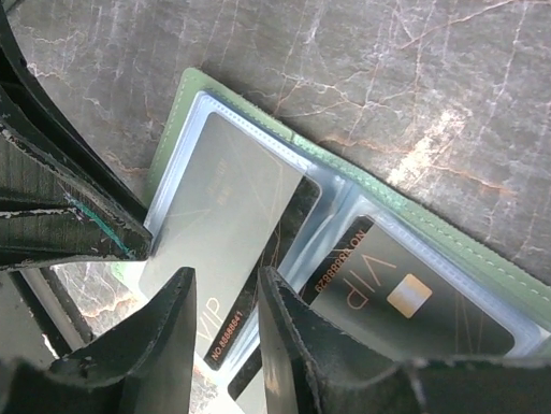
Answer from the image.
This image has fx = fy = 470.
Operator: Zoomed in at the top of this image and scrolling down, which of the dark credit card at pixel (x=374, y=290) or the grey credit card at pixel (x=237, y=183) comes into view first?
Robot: The grey credit card.
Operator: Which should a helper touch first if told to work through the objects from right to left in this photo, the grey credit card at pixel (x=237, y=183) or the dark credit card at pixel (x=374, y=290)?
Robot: The dark credit card.
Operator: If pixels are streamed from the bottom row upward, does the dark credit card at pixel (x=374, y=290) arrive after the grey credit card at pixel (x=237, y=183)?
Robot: No.
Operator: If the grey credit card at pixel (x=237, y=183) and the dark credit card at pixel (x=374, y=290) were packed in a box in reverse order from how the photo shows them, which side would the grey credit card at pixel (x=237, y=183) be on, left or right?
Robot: Right.
